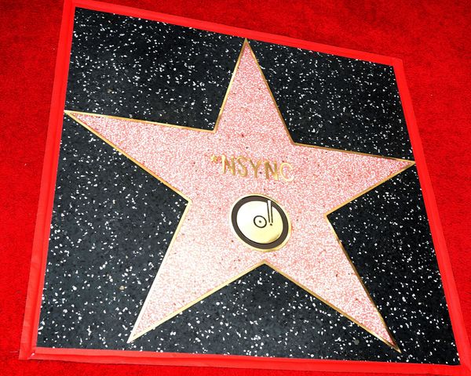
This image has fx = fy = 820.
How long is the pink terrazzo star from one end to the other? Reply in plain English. I'd put the pink terrazzo star at 0.82 meters.
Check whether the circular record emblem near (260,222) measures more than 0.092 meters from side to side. yes
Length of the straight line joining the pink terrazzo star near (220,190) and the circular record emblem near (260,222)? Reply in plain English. Straight line: 0.10 meters.
